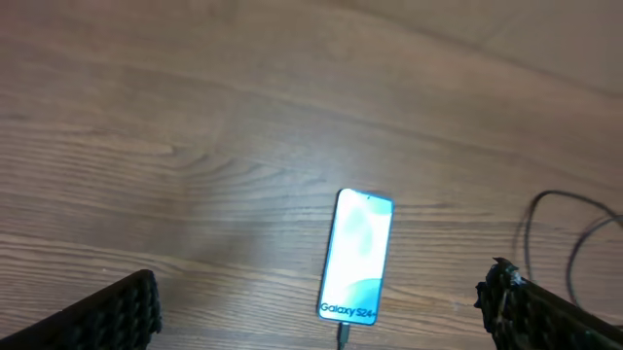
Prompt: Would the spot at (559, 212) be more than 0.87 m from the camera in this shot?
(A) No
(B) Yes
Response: (A) No

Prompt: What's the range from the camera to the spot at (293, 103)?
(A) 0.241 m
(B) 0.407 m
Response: (B) 0.407 m

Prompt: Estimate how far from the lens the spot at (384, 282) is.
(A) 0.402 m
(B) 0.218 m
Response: (A) 0.402 m

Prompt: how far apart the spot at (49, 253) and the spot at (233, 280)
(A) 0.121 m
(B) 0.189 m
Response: (B) 0.189 m

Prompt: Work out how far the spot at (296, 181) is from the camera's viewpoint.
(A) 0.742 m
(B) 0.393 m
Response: (B) 0.393 m

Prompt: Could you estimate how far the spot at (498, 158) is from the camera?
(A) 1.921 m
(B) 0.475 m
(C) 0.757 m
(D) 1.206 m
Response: (B) 0.475 m

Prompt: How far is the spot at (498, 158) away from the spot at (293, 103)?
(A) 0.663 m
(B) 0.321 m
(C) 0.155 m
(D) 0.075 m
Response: (B) 0.321 m

